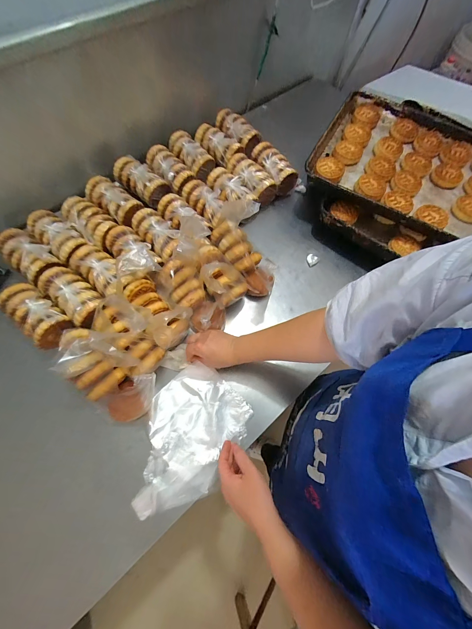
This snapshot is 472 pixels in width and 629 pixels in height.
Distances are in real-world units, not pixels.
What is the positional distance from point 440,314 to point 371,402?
0.104 meters

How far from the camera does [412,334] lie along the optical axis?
28.5 centimetres

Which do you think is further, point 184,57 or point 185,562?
point 185,562

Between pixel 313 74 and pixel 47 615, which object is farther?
pixel 313 74

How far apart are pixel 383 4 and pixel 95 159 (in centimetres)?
120.8

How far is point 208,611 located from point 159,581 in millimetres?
225

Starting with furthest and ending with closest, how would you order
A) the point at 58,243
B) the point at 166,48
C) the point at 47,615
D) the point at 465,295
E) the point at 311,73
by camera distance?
1. the point at 311,73
2. the point at 166,48
3. the point at 58,243
4. the point at 47,615
5. the point at 465,295

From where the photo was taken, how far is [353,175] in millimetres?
717

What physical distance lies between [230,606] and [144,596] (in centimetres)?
33.9

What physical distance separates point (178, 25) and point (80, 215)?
0.544m

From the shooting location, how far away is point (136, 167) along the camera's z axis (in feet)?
2.304

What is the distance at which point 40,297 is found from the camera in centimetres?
57.2

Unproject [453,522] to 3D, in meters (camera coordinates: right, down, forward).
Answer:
(0.134, 0.128, 0.160)

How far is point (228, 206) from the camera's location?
60.2 centimetres

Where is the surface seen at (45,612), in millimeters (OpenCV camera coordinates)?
(-316, 496, 433)

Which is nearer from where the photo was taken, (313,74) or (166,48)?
(166,48)

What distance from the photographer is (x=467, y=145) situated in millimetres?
749

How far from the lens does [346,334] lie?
0.343 meters

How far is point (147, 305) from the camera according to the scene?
55.8 centimetres

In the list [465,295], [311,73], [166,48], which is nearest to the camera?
[465,295]

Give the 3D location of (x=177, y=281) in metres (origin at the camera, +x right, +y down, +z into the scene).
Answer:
(-0.132, -0.075, 0.587)

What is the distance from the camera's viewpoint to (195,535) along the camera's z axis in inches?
44.35

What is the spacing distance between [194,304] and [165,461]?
320 mm
